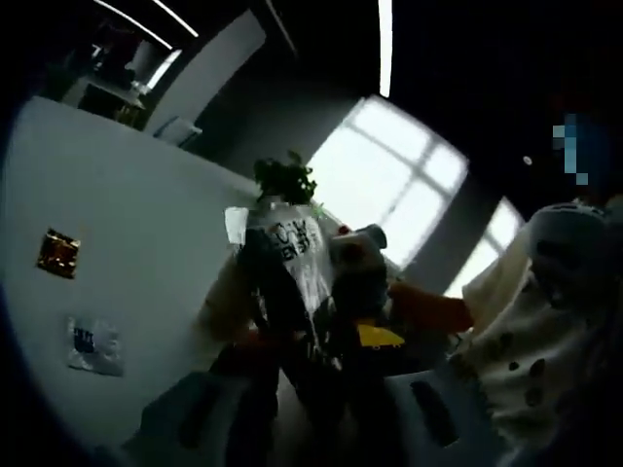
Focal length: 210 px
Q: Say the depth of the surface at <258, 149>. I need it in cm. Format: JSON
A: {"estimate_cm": 270.5}
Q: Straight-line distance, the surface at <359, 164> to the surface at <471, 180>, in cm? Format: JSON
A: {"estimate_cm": 157.1}
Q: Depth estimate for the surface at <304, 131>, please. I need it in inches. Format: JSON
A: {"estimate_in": 102.2}
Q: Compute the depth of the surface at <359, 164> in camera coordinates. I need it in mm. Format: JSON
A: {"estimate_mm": 2478}
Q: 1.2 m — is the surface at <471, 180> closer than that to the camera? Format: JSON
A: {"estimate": false}
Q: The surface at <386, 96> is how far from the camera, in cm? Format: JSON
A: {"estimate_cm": 220.8}
